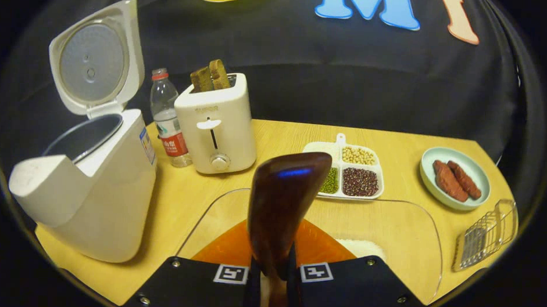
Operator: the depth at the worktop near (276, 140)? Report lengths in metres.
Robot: 0.415m
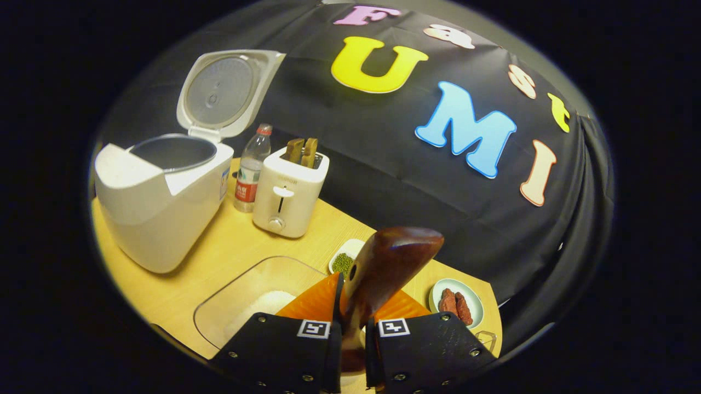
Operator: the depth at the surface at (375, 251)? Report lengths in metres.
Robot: 0.060m
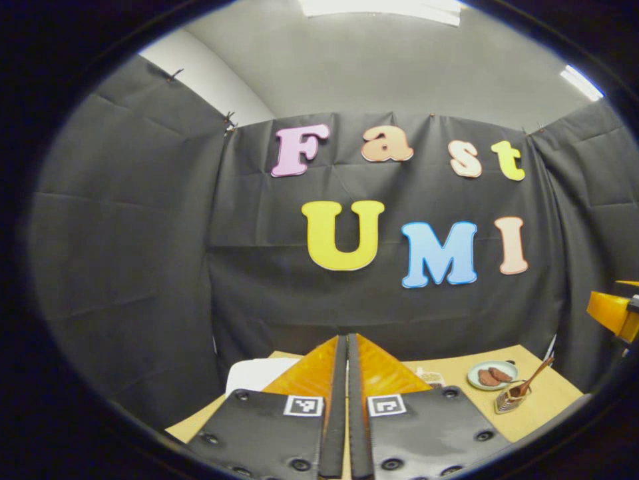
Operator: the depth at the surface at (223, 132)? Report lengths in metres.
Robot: 1.130m
